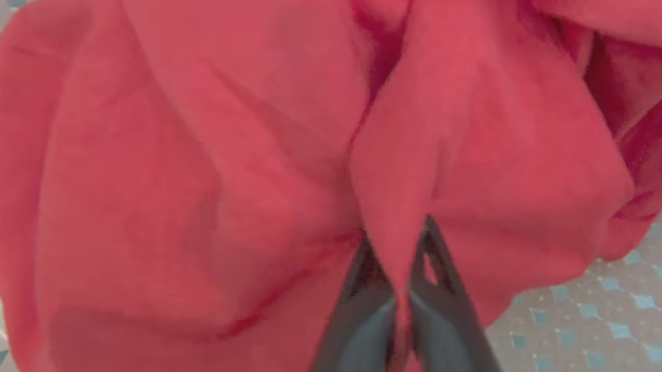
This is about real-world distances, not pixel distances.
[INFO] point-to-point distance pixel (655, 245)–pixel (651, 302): 0.020 meters.
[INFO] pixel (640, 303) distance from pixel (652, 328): 0.010 meters.
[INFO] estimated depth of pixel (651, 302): 0.120 meters.
